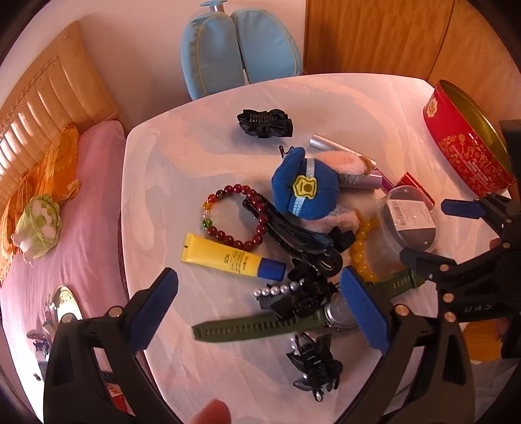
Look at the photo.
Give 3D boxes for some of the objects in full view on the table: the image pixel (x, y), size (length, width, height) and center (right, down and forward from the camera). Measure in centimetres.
- yellow tube: [197, 249]; [9.7, 2.6, 1.8]; [-2.7, 4.3, 17.5] cm

